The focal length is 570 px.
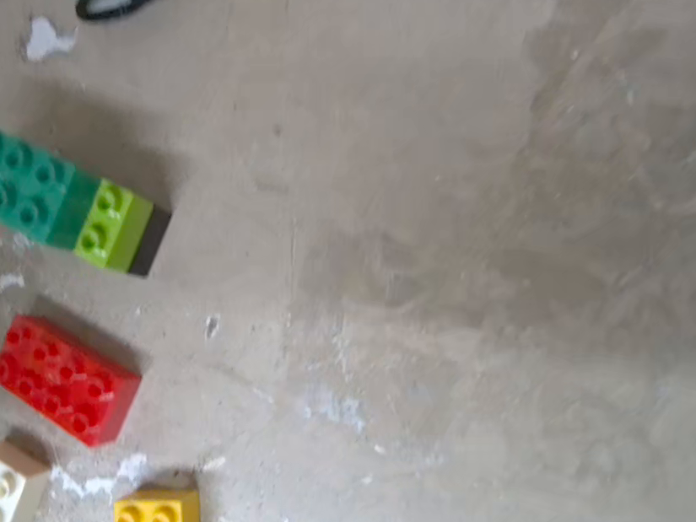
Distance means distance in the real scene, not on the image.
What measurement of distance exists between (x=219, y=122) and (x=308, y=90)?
0.043m

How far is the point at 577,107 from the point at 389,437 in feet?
0.462

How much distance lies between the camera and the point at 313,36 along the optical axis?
0.261 metres

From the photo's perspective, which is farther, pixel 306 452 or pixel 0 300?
pixel 0 300

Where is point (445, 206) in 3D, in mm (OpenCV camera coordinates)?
(37, -20, 245)

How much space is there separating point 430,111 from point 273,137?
2.65 inches

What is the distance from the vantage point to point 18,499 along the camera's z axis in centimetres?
23.1

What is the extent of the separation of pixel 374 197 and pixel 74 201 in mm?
123

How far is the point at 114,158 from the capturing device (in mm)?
266

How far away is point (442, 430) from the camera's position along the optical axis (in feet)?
0.767

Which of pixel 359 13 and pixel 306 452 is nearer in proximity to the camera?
pixel 306 452

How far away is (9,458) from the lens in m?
0.241

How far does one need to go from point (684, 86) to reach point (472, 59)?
0.076 m

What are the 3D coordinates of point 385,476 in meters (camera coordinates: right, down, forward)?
(0.014, 0.081, 0.234)

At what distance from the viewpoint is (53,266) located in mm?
263

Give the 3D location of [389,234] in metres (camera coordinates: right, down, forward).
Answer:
(0.015, -0.010, 0.246)

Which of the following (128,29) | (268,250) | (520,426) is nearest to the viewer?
(520,426)

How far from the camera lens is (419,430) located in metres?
0.234

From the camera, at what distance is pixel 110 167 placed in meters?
0.266

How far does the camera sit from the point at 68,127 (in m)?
0.272

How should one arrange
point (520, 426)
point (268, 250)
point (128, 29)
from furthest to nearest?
point (128, 29), point (268, 250), point (520, 426)

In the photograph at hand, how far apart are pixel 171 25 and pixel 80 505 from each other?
0.719 feet
